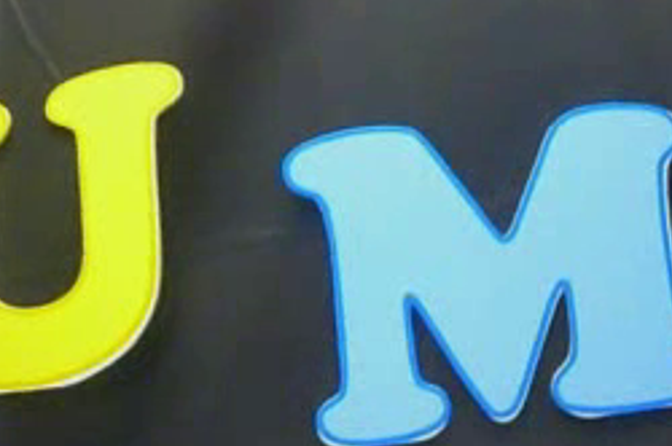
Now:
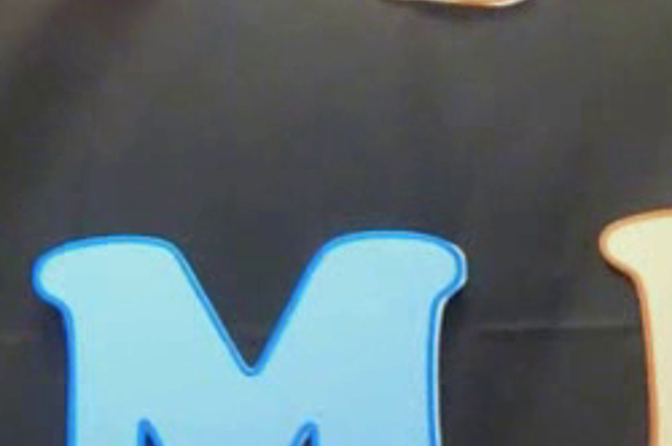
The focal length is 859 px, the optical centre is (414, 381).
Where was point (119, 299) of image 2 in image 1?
[372, 184]
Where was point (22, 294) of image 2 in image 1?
[272, 191]
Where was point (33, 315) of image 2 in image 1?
[285, 210]
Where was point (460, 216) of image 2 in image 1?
[666, 88]
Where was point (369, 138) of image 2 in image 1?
[576, 25]
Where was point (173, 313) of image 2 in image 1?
[425, 191]
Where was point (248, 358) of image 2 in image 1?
[500, 227]
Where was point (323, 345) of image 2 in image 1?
[567, 209]
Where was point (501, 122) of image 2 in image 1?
out of view
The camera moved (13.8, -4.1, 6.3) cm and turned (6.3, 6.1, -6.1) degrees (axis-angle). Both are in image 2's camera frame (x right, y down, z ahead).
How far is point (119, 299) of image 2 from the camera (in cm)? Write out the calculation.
Match in image 1: (372, 184)
Lens distortion: too large to triangulate
Depth by eye ≈ 64.2 cm
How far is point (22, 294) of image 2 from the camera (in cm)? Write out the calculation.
Match in image 1: (272, 191)
Lens distortion: too large to triangulate
Depth by eye ≈ 63.1 cm
